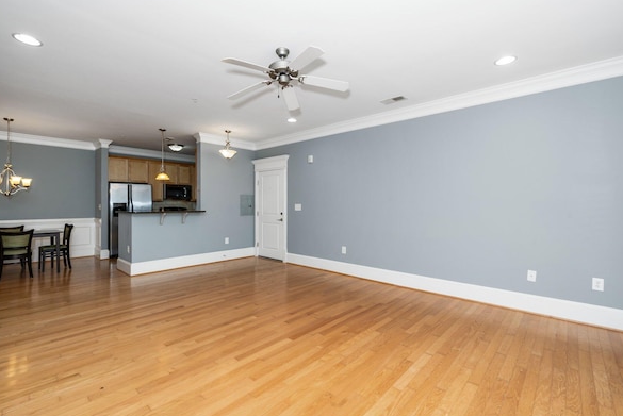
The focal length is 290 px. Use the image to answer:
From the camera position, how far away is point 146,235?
5227mm

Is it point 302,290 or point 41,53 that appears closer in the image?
point 41,53

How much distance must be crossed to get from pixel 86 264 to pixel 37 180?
7.03 feet

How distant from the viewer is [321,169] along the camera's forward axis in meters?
5.54

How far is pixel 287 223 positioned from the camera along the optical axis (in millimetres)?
6154

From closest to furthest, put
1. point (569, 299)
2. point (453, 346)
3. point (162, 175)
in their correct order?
point (453, 346)
point (569, 299)
point (162, 175)

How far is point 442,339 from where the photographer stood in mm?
2683

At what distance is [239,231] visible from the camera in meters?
6.59

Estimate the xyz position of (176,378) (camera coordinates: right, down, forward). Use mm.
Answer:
(-983, 1242, 2073)

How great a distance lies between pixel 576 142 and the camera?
10.2 feet

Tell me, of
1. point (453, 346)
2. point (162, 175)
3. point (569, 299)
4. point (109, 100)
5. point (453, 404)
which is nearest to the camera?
point (453, 404)

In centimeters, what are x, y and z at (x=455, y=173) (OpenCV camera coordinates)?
(195, -46, 392)

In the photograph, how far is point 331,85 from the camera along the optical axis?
266cm

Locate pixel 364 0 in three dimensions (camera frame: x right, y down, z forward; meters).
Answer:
(0.38, -1.46, 2.07)

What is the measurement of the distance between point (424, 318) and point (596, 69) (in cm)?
314

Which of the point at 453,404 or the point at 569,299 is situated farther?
the point at 569,299

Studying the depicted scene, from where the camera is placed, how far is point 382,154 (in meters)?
4.65

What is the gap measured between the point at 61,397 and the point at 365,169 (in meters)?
4.36

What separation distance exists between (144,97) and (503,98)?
457 cm

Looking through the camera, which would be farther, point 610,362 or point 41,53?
point 41,53

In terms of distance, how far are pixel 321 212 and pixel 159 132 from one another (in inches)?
141

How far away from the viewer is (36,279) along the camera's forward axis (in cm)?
470

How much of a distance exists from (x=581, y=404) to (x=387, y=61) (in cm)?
312
